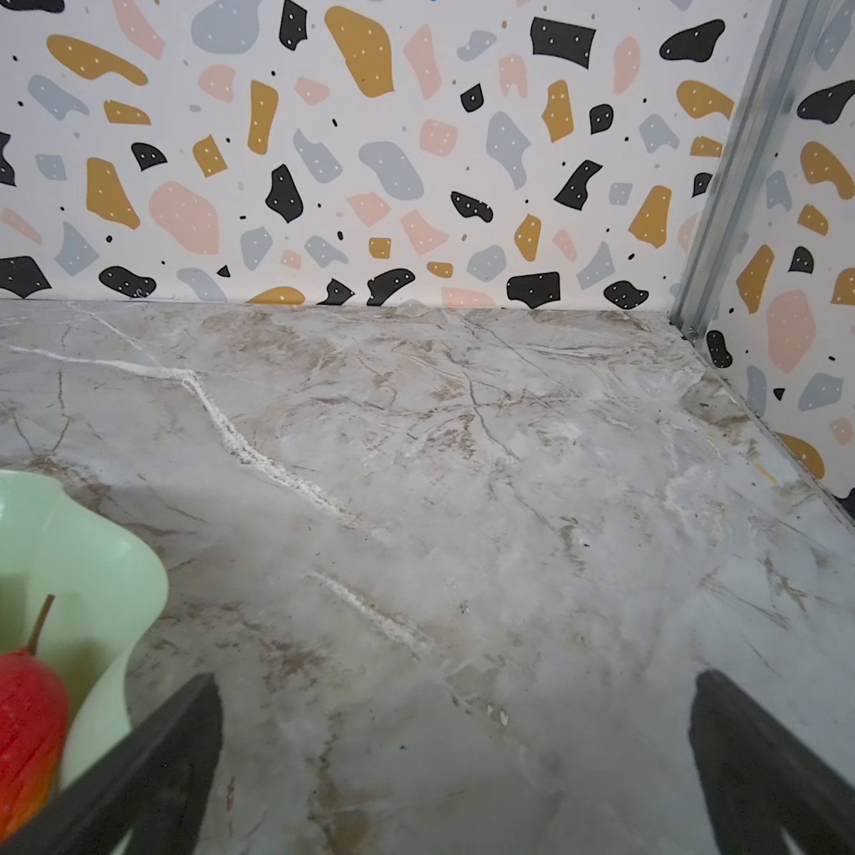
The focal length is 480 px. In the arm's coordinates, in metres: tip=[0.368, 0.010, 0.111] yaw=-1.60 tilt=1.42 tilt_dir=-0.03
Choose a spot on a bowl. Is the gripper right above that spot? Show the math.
Bowl: at (6, 519)
Spot straight below the gripper: below the picture
Offset right in the picture ≈ -0.159 m
Offset up in the picture ≈ 0.075 m
Picture right, in the arm's axes = (cos(yaw), sin(yaw)) = (cos(-1.60), sin(-1.60)) = (-0.029, -1.000)
Picture up, in the arm's axes = (-sin(yaw), cos(yaw)) = (1.000, -0.029)
Move = offset right * picture right + offset up * picture up = -0.159 * (-0.029, -1.000) + 0.075 * (1.000, -0.029) = (0.080, 0.157) m
Goal = tip + move = (0.368, 0.010) + (0.080, 0.157) = (0.448, 0.167) m
Length of the move = sqrt(0.080^2 + 0.157^2) = 0.176 m
Lined up (within 0.02 m)? 0.176 >= 0.02, so no
